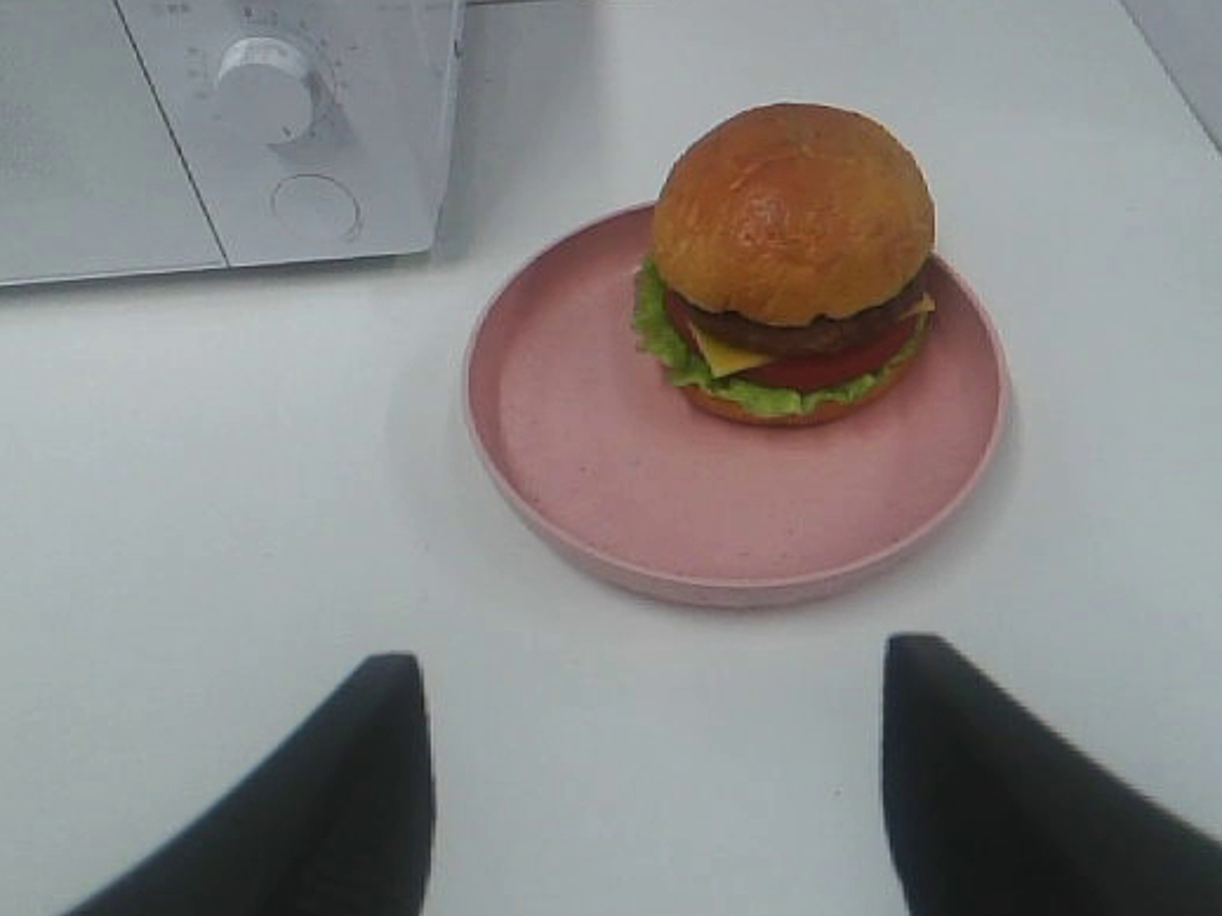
(1) Would the dial at column 267, row 74 be left of centre in a horizontally flipped copy of this image? Format: JSON
Solution: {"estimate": "no"}
(2) After applying np.flipud to the image, which would appear lower, the burger at column 785, row 307 or the dial at column 267, row 74? Format: JSON
Solution: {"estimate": "the dial"}
(3) Printed on a clear overhead transparency and flipped over, which side of the dial at column 267, row 74 would the burger at column 785, row 307 show up on, left or right? Format: JSON
Solution: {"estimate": "left"}
